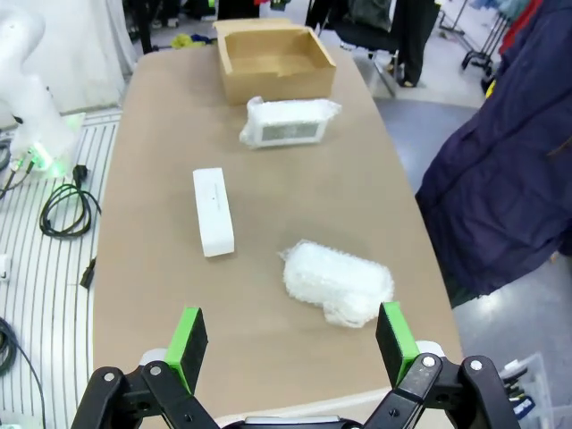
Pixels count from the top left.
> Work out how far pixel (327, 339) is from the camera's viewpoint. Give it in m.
0.467
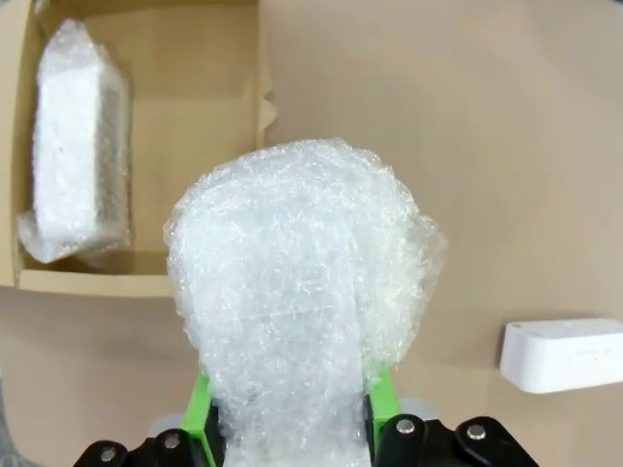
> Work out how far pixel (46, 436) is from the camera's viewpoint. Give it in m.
0.364
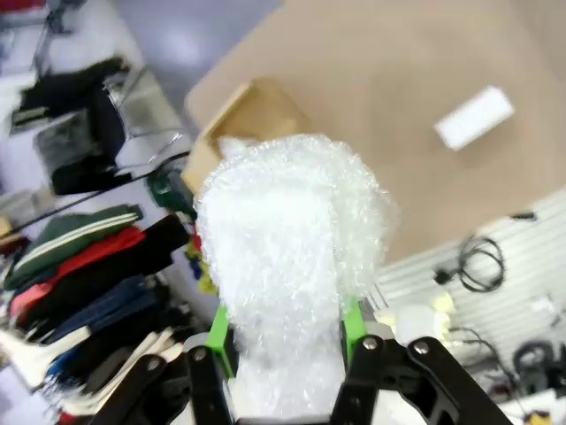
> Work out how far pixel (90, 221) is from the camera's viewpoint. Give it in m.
1.227
